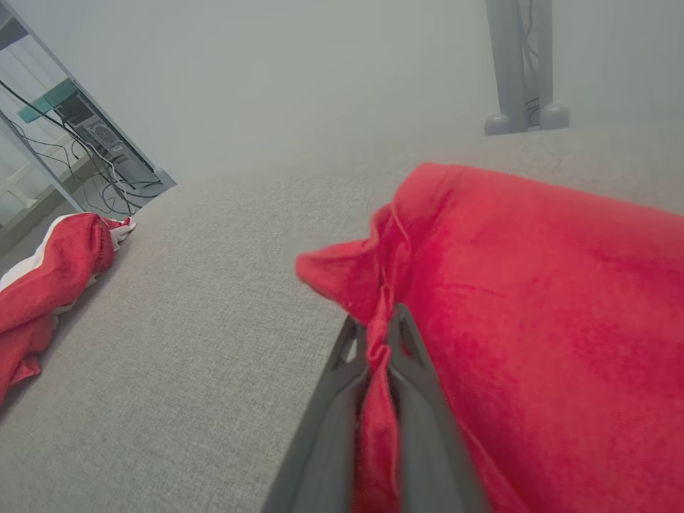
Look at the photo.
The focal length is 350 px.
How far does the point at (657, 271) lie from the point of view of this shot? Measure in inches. about 4.8 in
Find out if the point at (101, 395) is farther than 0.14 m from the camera yes
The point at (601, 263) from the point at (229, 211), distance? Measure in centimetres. about 33.8 cm
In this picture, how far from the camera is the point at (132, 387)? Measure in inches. about 9.6 in
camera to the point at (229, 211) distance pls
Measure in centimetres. about 38.3 cm
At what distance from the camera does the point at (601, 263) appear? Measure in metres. about 0.139 m
